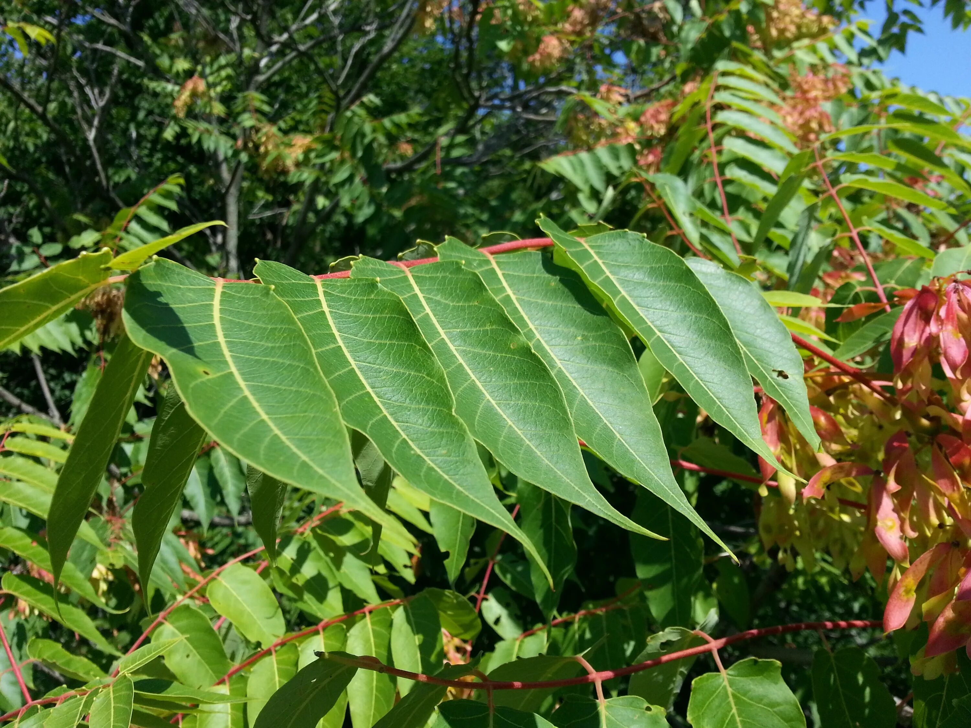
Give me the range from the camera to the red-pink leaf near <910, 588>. 0.328 meters
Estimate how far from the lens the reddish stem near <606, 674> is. 0.330 meters
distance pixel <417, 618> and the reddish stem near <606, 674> 0.137 meters
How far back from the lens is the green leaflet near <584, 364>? 0.287 meters
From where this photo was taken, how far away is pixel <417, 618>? 0.443 meters
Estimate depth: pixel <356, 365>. 0.250 meters
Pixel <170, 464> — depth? 0.248 meters
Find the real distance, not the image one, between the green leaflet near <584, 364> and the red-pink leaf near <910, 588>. 0.151 meters
